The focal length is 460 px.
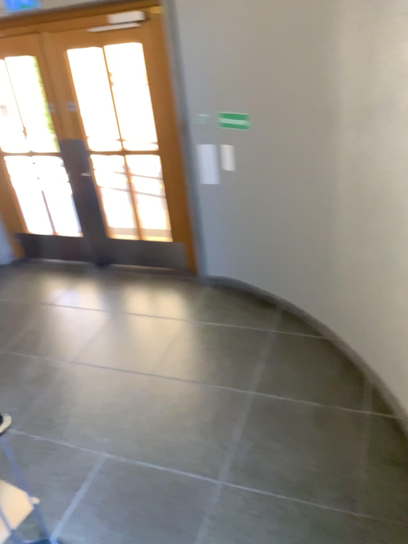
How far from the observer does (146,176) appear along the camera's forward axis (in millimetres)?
4227

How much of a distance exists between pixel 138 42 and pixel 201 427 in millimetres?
2931

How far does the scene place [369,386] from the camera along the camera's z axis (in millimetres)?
2945

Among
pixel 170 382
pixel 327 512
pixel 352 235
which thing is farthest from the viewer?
pixel 170 382

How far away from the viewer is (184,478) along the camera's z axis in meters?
2.51

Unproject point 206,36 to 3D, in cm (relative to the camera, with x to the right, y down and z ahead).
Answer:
(2, -164, 326)

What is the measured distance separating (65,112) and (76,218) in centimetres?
107

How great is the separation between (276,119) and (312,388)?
6.00 ft

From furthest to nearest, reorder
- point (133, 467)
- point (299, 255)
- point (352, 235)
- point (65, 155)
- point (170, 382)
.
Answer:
point (65, 155) → point (299, 255) → point (170, 382) → point (352, 235) → point (133, 467)

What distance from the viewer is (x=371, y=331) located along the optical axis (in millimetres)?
2814

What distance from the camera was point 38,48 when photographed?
3.92 m

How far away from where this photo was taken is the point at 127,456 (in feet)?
8.79

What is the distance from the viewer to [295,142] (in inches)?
120

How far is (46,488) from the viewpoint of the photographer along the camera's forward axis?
8.36 feet

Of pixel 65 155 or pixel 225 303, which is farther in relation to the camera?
pixel 65 155

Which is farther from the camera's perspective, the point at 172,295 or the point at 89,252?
the point at 89,252

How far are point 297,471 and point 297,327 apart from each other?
4.28ft

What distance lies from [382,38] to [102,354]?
2768mm

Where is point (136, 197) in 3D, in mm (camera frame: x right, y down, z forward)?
(-643, -656, 4371)

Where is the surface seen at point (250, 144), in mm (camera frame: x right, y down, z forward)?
(358, -911, 3420)

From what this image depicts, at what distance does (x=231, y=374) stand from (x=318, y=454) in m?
0.84

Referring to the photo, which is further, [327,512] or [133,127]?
[133,127]

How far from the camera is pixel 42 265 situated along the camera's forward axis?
16.3 ft
